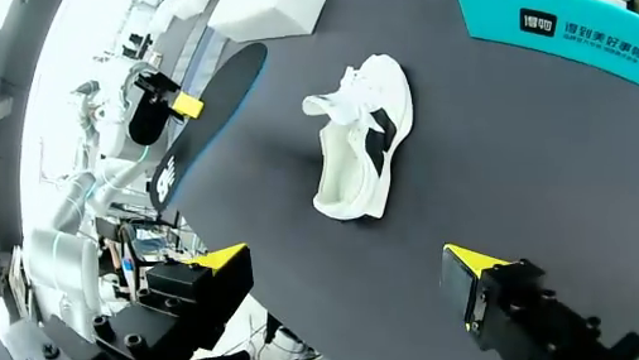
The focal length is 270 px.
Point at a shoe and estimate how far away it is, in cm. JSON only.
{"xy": [369, 113], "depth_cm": 39.8}
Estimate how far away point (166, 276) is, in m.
0.063
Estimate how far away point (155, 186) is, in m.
0.294
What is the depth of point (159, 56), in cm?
152.9
